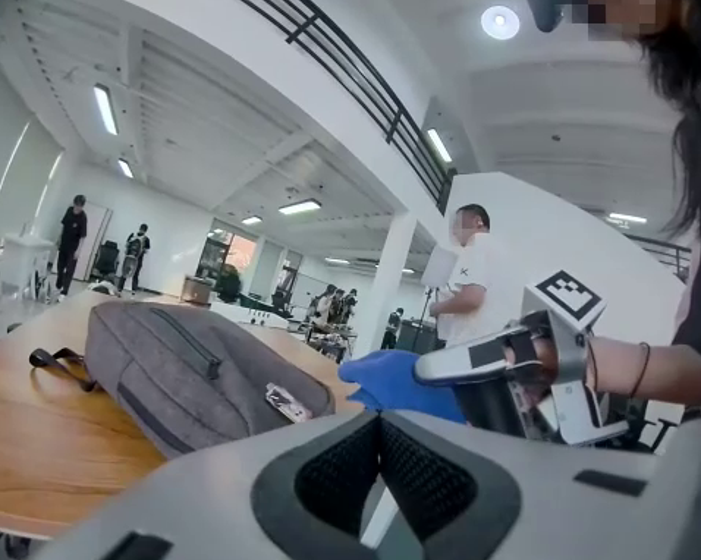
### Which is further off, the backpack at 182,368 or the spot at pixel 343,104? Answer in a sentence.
Ranking the backpack at 182,368 and the spot at pixel 343,104 by depth, the farther comes out as the spot at pixel 343,104.

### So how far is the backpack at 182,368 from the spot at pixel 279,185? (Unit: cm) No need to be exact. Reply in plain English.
Straight-line distance, the backpack at 182,368 to the spot at pixel 279,185: 384cm.

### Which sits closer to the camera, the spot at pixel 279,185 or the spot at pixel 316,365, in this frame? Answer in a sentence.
Of the two, the spot at pixel 279,185 and the spot at pixel 316,365, the one nearest the camera is the spot at pixel 316,365.

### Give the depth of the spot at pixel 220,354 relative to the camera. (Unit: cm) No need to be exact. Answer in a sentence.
From where the picture was taken, the spot at pixel 220,354 is about 28cm away.

